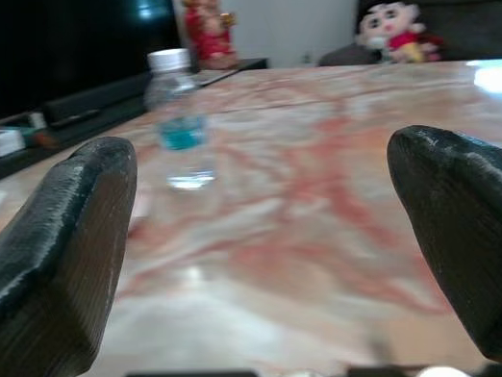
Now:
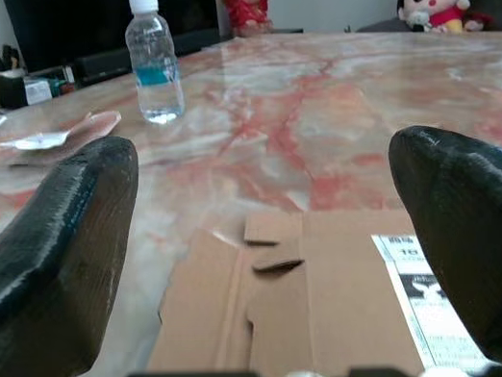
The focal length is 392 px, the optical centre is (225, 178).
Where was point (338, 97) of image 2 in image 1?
[375, 145]
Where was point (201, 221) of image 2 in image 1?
[315, 334]
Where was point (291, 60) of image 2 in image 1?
[297, 100]
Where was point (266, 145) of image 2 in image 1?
[333, 214]
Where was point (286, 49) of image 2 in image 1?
[283, 87]
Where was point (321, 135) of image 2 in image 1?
[386, 195]
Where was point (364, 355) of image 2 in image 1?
out of view
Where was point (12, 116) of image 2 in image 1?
[4, 187]
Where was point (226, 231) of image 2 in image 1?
[354, 347]
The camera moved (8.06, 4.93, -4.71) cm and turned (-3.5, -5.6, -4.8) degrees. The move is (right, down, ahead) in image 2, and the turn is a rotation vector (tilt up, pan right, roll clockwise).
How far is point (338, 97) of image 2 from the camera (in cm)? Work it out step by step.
Same point in image 1: (375, 145)
Lens distortion: small
With the camera's turn undone = (375, 145) rotated by (3.5, 5.6, 4.8) degrees = (425, 134)
Parallax in x = 425 - 338 = 87 px
Pixels from centre = 425 - 225 = 200 px
Depth = (focal length · move right - pixels from centre · move ahead) / parallax = (392 · 8.06 - 200 · (-4.71)) / 87 = (3159.52 - (-942)) / 87 = 4101.52 / 87 = 47.1 cm
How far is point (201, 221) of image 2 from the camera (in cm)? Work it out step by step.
Same point in image 1: (315, 334)
Lens distortion: small
With the camera's turn undone = (315, 334) rotated by (3.5, 5.6, 4.8) degrees = (341, 319)
Parallax in x = 341 - 201 = 140 px
Pixels from centre = 341 - 225 = 116 px
Depth = (focal length · move right - pixels from centre · move ahead) / parallax = (392 · 8.06 - 116 · (-4.71)) / 140 = (3159.52 - (-546.36)) / 140 = 3705.88 / 140 = 26.5 cm
